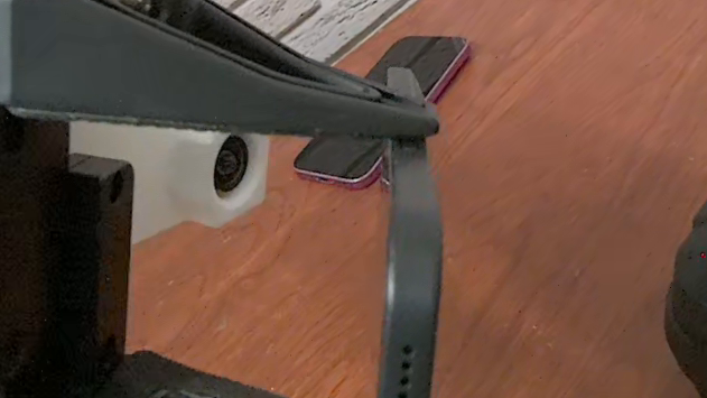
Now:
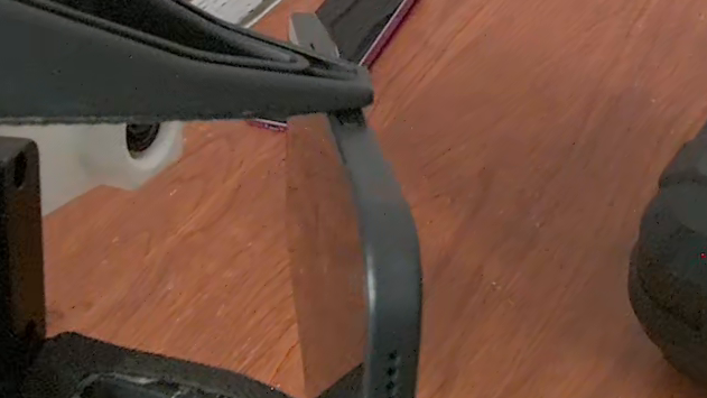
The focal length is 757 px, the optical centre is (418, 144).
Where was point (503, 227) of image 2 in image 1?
[544, 274]
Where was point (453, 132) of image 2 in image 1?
[496, 187]
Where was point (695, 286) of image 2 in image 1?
out of view
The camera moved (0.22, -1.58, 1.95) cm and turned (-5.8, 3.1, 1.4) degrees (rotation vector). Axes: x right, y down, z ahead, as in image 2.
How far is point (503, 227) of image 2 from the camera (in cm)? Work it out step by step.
Same point in image 1: (544, 274)
Lens distortion: small, but non-square pixels can throw off triangulation
Depth ≈ 35.6 cm
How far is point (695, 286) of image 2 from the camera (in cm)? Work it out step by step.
Same point in image 1: out of view, so can't triangulate
Depth ≈ 23.0 cm
